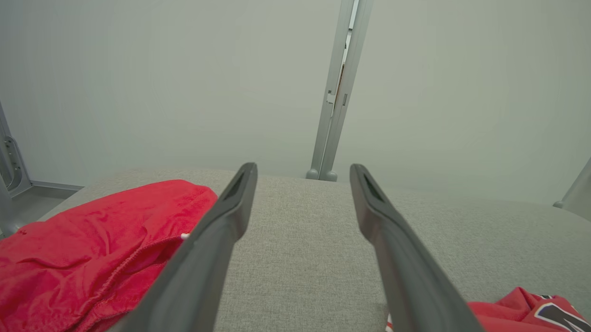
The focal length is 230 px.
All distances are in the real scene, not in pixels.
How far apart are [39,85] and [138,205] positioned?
0.71m

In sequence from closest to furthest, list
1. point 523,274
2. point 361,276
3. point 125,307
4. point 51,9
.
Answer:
point 125,307 < point 361,276 < point 523,274 < point 51,9

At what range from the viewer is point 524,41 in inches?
24.44

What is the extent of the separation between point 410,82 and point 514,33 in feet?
1.04

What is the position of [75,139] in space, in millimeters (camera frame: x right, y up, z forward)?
(-707, 84, 715)

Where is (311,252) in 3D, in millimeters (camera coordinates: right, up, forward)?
(20, -107, 292)

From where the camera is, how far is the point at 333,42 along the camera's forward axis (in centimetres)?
61.8

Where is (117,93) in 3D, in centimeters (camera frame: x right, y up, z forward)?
(-52.3, 21.2, 65.7)

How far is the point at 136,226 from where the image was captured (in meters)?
0.27

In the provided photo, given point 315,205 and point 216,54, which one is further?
point 216,54

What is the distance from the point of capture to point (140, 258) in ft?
0.73

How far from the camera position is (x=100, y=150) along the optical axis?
0.73 m

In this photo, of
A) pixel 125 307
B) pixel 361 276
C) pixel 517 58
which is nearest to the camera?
pixel 125 307

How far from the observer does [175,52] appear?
61.5cm

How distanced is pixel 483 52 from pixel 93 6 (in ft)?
3.52

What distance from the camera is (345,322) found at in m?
0.22

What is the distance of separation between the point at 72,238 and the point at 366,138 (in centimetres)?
71.1

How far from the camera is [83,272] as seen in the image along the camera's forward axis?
203 mm

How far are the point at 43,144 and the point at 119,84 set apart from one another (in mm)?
364

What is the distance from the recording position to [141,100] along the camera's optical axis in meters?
0.67

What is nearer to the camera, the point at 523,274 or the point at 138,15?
the point at 523,274

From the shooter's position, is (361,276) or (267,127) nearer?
(361,276)

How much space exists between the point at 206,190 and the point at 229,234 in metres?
0.26
